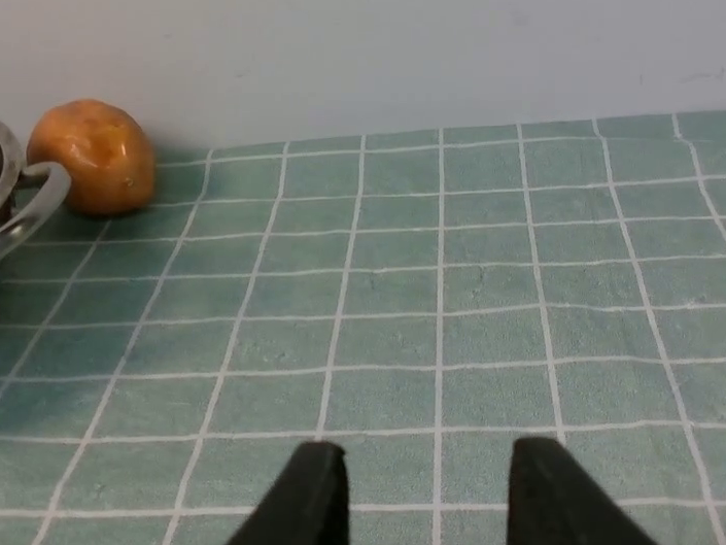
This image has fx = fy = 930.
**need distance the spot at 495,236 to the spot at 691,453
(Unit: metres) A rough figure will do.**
about 0.15 metres

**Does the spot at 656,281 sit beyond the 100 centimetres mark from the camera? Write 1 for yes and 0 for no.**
0

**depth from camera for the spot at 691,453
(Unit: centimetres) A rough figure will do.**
about 30 centimetres

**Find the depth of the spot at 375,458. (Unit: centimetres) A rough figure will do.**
about 32 centimetres

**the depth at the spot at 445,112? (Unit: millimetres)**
about 517 millimetres

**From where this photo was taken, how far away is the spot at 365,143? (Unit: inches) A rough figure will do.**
about 20 inches

